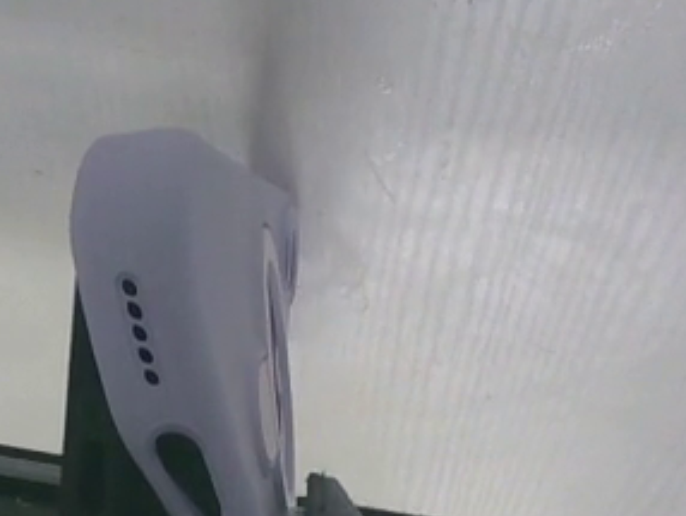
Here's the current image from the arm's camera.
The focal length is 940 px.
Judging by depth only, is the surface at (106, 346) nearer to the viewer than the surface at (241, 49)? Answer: Yep.
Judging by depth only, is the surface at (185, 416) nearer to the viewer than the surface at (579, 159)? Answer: Yep.
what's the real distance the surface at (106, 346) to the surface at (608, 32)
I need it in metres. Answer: 0.138
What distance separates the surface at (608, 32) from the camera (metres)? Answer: 0.197
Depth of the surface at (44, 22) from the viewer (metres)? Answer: 0.213
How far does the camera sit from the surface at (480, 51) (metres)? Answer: 0.204
